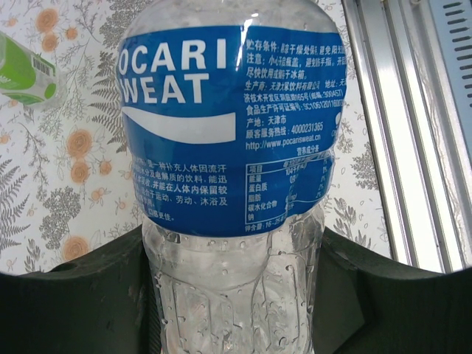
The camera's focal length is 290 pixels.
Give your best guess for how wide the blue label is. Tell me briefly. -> The true width of the blue label is 2.2 inches.
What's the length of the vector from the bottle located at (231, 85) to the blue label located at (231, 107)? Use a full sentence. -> As the crow flies, the bottle located at (231, 85) to the blue label located at (231, 107) is 0.2 inches.
